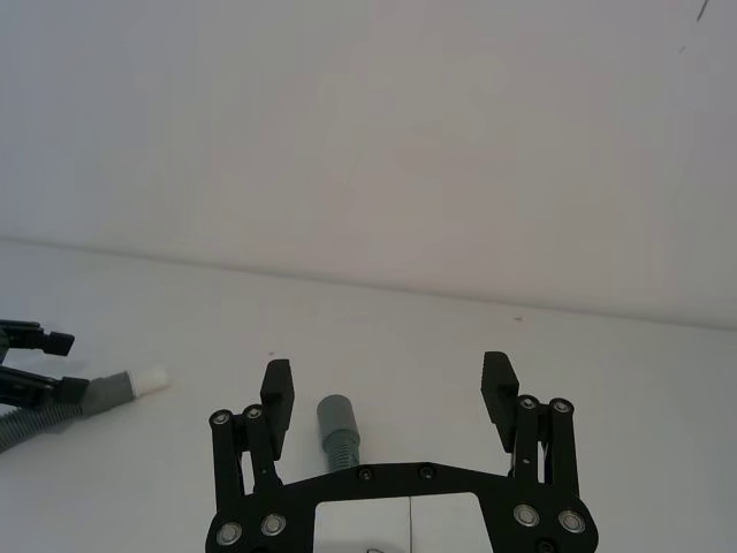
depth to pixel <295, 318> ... 49.5 centimeters
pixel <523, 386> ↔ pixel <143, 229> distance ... 51.0 centimeters
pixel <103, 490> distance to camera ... 32.0 centimeters
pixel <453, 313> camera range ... 52.7 centimeters
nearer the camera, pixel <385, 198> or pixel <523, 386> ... pixel <523, 386>
